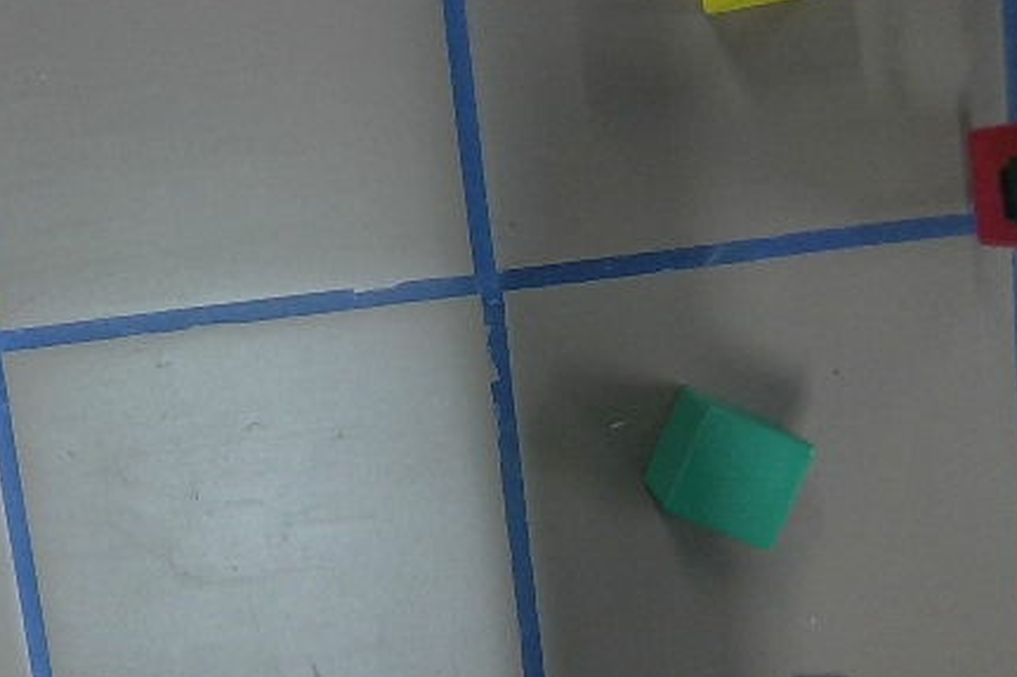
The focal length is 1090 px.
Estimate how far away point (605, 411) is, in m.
0.51
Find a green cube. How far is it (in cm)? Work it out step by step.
Location: (727, 470)
Edge pixels: (658, 441), (793, 497)
Apparent size = √((793 - 658)² + (497 - 441)²) = 146 px
Physical size ≈ 6.2 cm
Distance from the camera = focal length · physical size / apparent size = 1090 · 6.2 / 146 = 46.3 cm
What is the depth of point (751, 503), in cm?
46.3
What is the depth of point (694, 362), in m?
0.51
